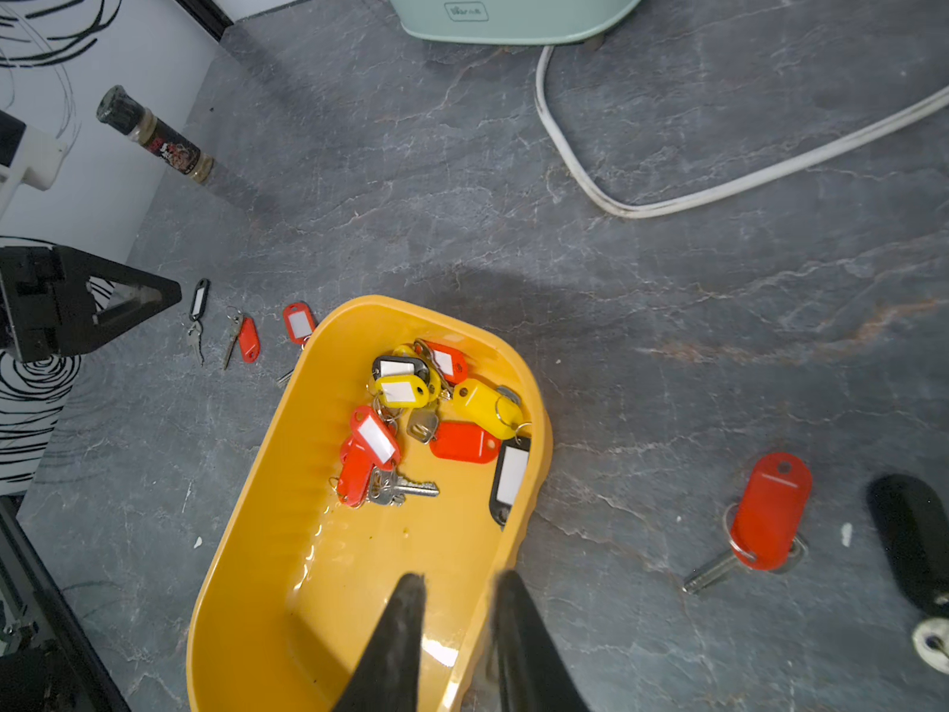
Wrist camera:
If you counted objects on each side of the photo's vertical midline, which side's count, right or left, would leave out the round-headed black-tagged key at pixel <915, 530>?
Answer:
left
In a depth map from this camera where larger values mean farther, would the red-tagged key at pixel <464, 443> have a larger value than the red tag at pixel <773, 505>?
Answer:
yes
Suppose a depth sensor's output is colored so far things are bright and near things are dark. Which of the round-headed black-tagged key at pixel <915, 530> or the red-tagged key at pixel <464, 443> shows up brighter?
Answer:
the red-tagged key
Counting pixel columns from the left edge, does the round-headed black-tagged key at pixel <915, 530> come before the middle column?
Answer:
no
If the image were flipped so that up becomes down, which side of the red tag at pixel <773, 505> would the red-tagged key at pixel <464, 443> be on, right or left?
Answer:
left
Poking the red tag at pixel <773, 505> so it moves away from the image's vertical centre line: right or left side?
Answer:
left
